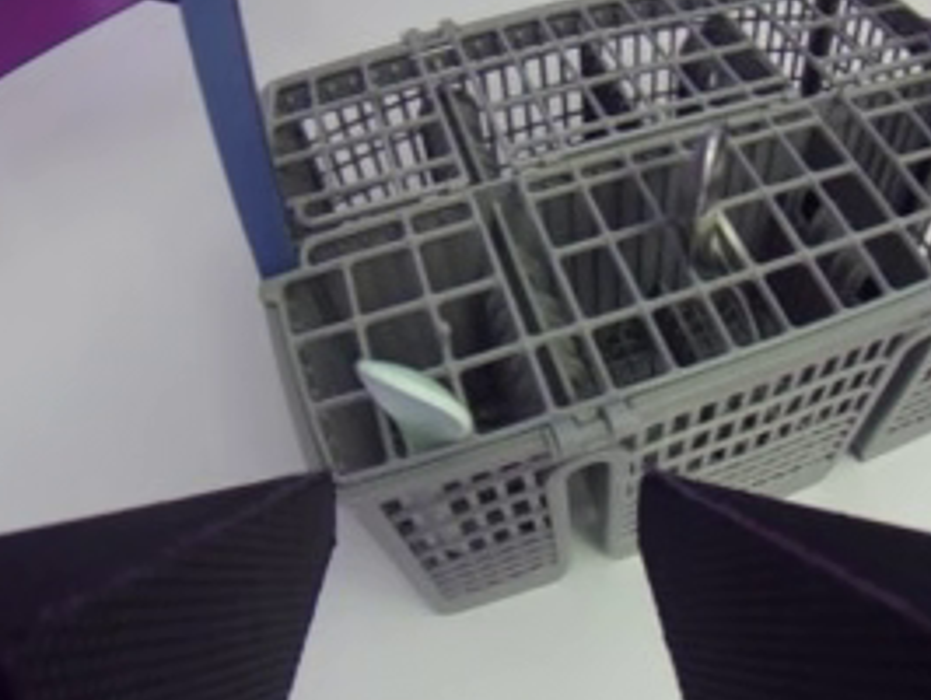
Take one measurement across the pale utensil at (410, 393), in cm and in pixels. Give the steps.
True size ≈ 2.2 cm
Edges: (385, 362), (451, 444)
Size in pixels = sqrt((451 - 385)^2 + (444 - 362)^2) = 105 px
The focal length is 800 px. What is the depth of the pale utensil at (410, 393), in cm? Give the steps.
Distance = focal length * true size / size in pixels = 800 * 2.2 / 105 = 16.8 cm
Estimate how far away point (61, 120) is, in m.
0.461
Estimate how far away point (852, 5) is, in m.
0.242
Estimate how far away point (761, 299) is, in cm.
18.0
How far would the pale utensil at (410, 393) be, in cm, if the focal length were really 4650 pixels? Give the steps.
Distance = focal length * true size / size in pixels = 4650 * 2.2 / 105 = 97.4 cm
